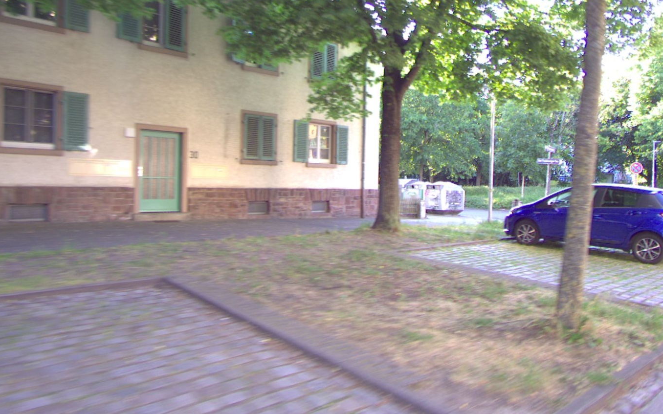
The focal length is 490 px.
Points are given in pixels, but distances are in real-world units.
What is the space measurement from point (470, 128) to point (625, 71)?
13342mm

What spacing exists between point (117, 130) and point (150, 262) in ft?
21.0

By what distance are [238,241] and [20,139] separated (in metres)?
6.03

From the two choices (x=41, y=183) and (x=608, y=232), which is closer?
(x=608, y=232)

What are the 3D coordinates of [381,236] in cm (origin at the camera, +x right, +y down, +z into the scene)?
(112, 63, 1093)

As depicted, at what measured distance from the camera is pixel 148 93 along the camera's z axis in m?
12.8

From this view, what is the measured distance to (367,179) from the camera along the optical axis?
18.3 metres

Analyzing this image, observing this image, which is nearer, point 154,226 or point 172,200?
point 154,226

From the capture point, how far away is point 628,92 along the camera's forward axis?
40.9m

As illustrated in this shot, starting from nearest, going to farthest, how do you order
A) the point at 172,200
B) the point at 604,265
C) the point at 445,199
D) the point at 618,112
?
the point at 604,265, the point at 172,200, the point at 445,199, the point at 618,112

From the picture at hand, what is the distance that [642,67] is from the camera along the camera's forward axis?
38.0 metres

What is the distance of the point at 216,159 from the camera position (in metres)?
14.2

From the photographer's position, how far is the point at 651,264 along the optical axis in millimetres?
9144

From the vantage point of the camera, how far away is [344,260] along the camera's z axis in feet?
25.9

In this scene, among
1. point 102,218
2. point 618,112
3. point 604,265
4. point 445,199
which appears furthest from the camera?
point 618,112

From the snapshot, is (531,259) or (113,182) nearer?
(531,259)

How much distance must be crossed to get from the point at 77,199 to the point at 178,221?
95.0 inches

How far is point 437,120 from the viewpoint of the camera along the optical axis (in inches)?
1448

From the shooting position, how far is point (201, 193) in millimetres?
13882

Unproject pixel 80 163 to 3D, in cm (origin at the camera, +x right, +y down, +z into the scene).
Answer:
(-610, -104, 1185)

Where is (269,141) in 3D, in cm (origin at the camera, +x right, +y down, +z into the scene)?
(-196, -199, 1533)

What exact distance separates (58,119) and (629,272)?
12.3m

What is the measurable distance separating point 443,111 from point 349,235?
2839 cm
